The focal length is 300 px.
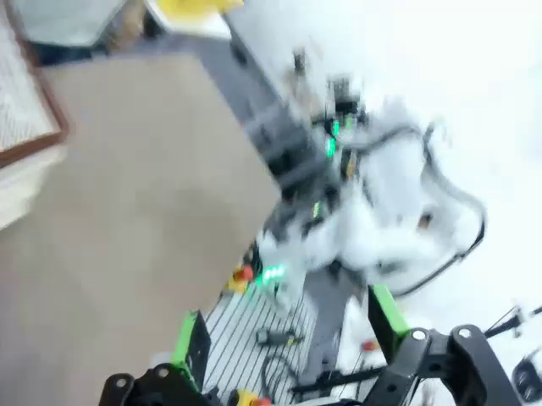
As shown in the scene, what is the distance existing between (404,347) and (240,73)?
3.798 metres

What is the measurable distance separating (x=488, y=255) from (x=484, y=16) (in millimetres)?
2768

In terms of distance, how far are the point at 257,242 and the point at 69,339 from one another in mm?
762

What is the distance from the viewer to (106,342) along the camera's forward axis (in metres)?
0.383

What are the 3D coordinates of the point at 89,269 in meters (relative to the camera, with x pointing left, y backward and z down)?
(0.287, -0.405, 0.077)

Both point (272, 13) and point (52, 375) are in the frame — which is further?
point (272, 13)

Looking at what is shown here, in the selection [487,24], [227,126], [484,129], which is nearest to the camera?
[227,126]

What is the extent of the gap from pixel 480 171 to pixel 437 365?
4.354 m

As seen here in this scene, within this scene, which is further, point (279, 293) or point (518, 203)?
point (518, 203)

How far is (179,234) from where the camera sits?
59.4cm

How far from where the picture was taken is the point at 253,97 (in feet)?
11.324

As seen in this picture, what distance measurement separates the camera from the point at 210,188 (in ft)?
2.385

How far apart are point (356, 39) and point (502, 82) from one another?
6.332 feet

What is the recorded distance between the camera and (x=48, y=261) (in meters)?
0.349

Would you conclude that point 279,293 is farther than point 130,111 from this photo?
Yes

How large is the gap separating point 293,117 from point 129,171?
3.371m

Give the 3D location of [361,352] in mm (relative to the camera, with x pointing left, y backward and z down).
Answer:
(-361, -1194, 570)

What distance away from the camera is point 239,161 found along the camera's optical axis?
2.907 ft

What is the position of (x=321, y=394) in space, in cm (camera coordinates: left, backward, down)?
(-14.3, -87.0, 56.5)

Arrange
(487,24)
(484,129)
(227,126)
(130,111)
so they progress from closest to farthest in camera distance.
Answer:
(130,111) → (227,126) → (487,24) → (484,129)

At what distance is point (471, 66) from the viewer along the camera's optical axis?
9.315ft

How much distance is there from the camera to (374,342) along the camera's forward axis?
4.027 feet

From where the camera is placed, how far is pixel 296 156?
2860 mm
